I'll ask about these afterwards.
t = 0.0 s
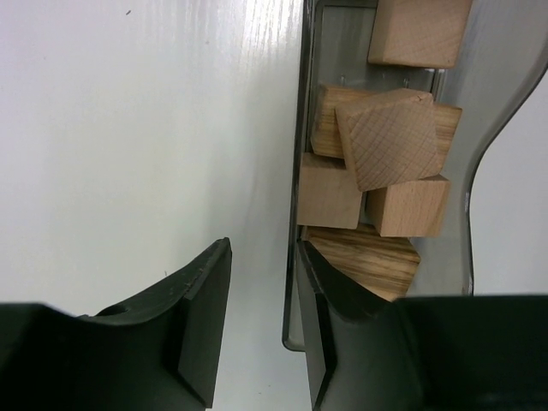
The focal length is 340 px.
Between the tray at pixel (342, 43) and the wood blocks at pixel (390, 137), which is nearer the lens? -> wood blocks
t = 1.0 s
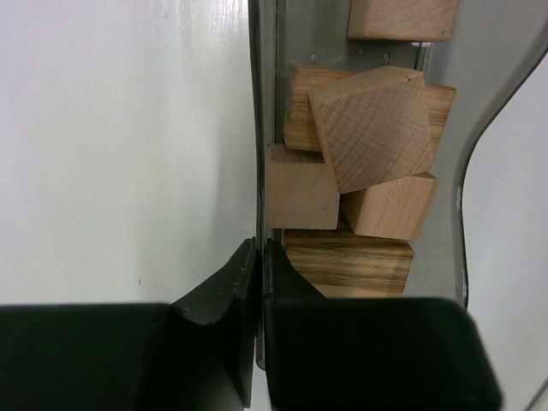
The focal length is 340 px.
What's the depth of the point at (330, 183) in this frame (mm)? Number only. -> 133
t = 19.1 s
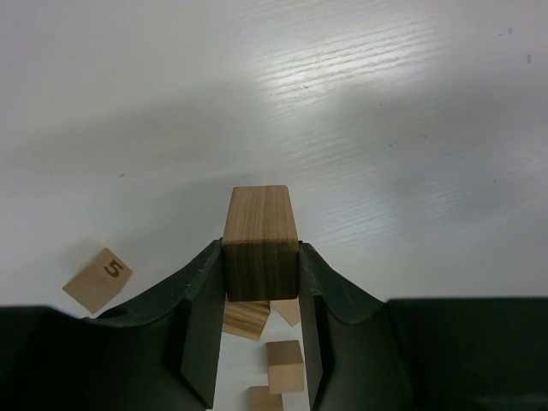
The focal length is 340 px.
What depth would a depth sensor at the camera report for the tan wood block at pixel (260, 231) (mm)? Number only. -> 137
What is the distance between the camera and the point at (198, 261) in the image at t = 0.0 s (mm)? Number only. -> 114
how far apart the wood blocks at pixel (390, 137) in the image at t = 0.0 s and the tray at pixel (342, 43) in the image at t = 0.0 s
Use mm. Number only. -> 63
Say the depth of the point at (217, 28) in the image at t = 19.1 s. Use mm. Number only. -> 224
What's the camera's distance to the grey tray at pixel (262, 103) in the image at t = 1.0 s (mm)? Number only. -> 153
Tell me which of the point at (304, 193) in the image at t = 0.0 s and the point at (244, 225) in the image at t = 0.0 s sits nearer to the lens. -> point at (304, 193) in the image at t = 0.0 s
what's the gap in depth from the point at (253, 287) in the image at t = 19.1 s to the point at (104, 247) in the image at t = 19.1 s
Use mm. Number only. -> 121
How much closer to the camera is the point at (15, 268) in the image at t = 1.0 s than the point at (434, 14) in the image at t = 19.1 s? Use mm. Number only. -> 40
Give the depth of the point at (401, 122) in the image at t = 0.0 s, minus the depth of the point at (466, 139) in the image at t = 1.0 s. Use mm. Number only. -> -34
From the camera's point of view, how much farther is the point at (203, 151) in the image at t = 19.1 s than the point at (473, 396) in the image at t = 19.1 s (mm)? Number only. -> 217
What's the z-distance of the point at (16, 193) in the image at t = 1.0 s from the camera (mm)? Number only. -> 171
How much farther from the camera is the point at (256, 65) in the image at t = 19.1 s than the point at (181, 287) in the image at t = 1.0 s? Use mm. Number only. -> 34
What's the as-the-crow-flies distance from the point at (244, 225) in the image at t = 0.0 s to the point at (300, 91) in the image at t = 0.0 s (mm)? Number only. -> 83
